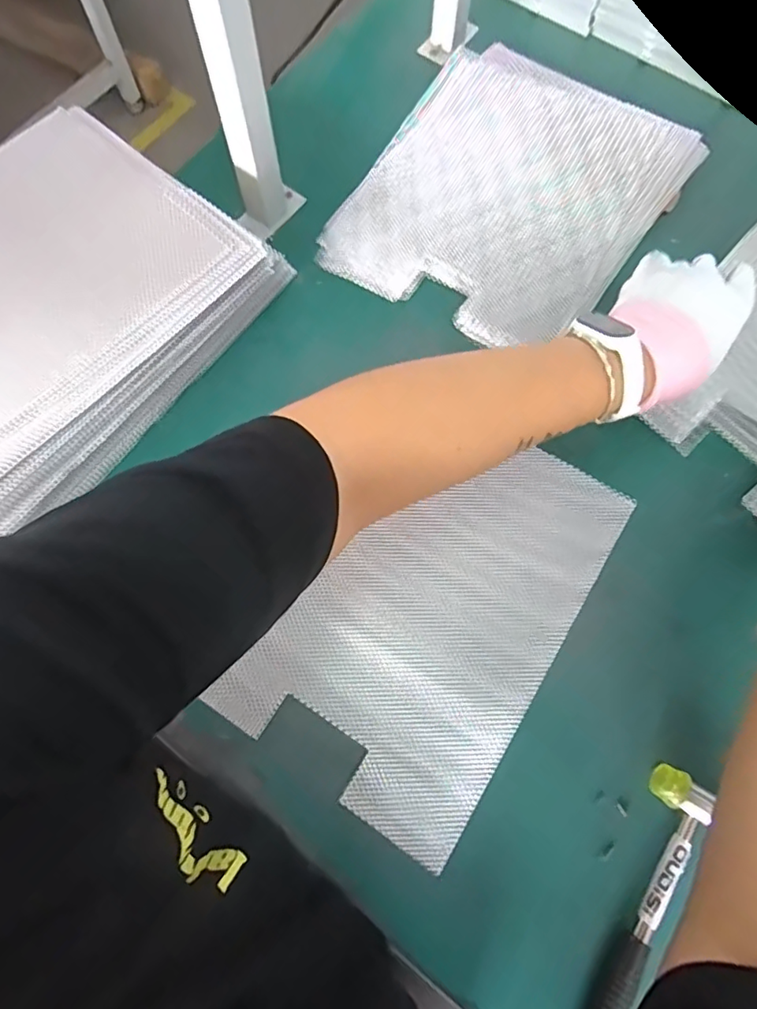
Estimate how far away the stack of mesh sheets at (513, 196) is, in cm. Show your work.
Endpoints: (317, 261), (708, 152)
Real size ~ 41.3 cm
Size in the image = sqrt((708 - 317)**2 + (261 - 152)**2) = 406 px
Focal length ~ 550 px
Depth = focal length * real size / size in the image = 550 * 41.3 / 406 = 55.9 cm
